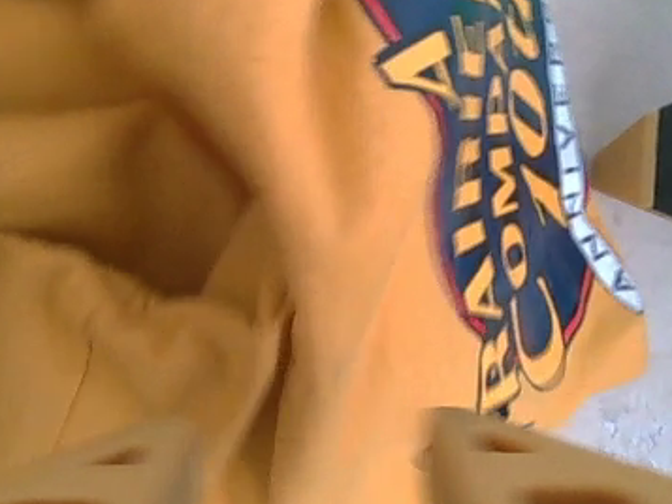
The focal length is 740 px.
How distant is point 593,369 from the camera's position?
268 millimetres

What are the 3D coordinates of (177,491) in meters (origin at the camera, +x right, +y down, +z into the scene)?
(-0.019, 0.028, 0.088)

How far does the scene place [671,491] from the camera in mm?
73

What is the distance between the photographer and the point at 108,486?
0.245ft

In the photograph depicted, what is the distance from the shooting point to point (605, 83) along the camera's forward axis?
306 millimetres

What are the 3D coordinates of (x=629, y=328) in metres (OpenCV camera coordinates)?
(0.106, 0.027, 0.275)

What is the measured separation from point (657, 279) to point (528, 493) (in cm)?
26.4

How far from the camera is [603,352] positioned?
269 millimetres

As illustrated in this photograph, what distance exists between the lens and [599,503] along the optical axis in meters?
0.076

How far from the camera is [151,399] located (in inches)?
6.31

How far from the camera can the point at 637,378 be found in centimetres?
29.9

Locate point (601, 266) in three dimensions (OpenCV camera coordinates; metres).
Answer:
(0.093, 0.004, 0.264)

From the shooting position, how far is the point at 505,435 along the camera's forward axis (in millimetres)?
87

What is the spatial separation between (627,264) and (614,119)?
0.060 m
